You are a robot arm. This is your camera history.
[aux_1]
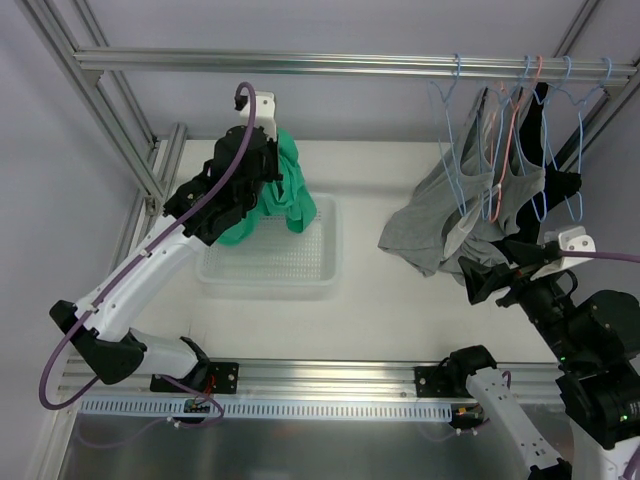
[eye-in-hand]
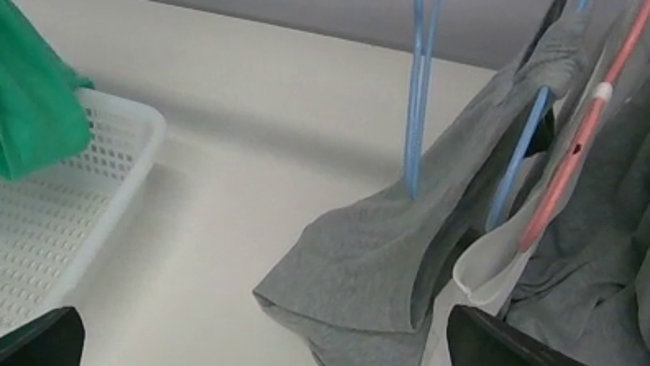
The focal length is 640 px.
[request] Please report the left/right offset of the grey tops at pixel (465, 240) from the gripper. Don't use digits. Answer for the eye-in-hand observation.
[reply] Right: one hundred thirty-one millimetres.
